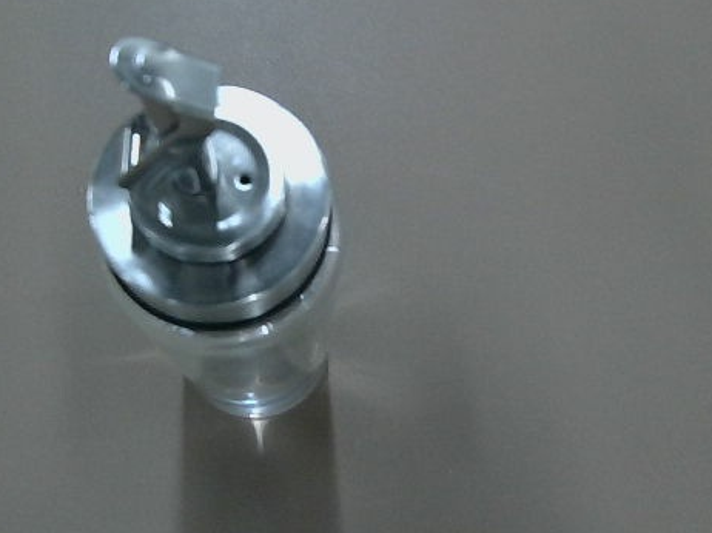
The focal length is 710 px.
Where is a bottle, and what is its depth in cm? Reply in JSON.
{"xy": [213, 219], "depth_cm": 14.1}
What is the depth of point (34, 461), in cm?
28.8
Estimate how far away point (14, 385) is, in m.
0.297
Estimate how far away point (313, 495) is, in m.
0.287
